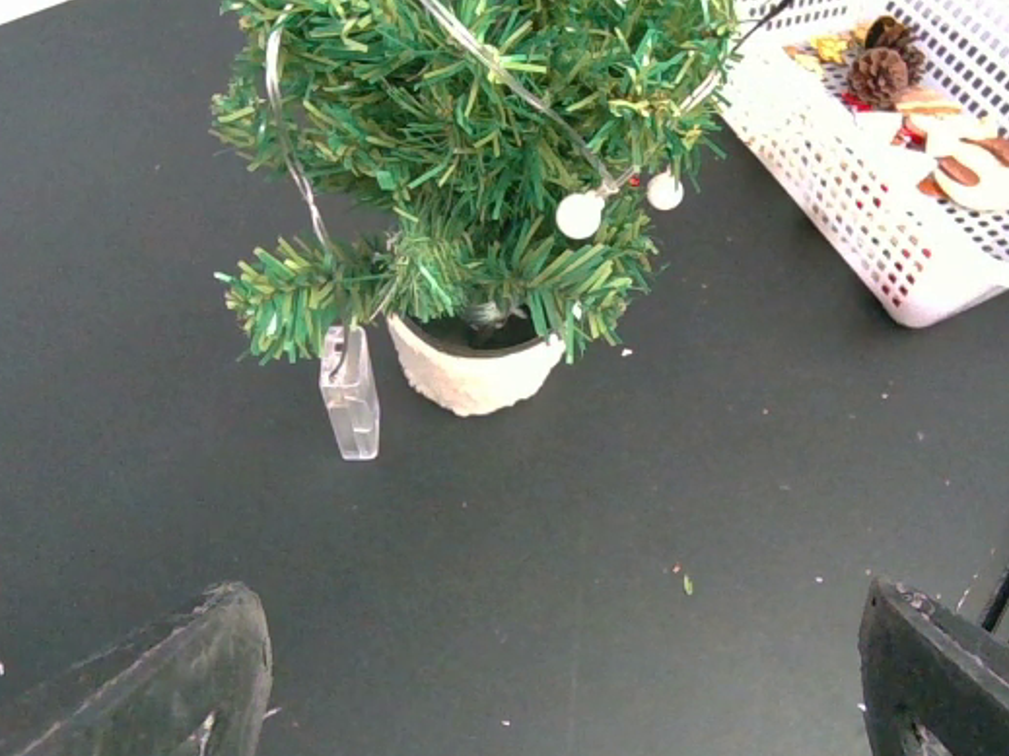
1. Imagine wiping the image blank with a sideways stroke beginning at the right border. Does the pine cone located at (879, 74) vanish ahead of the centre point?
Yes.
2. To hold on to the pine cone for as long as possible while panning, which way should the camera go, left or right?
Right.
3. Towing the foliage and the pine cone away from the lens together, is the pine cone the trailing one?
No.
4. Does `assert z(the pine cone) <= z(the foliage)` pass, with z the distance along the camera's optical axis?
No.
